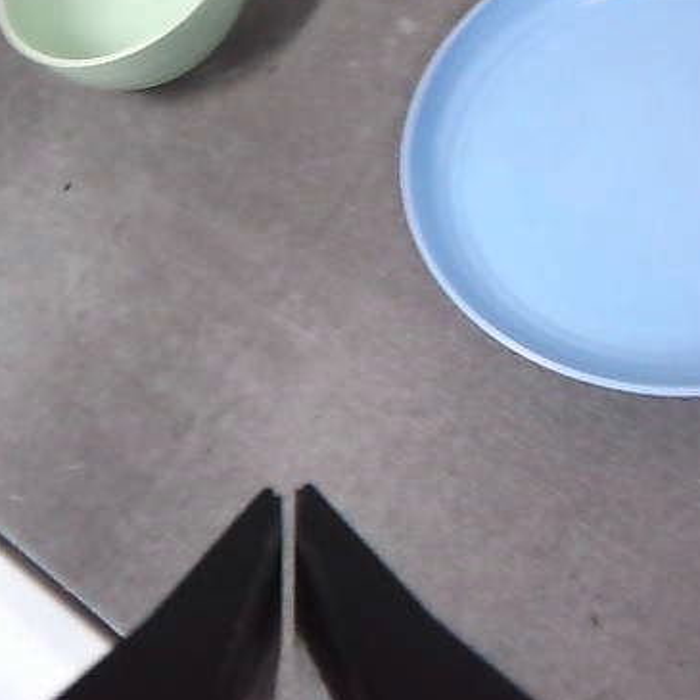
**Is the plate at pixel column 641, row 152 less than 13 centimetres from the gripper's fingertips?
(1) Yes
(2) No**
2

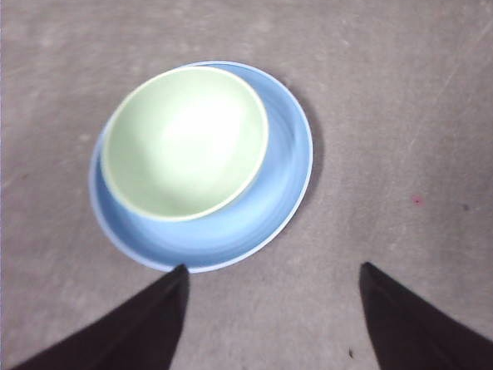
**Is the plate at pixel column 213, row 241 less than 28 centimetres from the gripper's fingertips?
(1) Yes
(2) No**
1

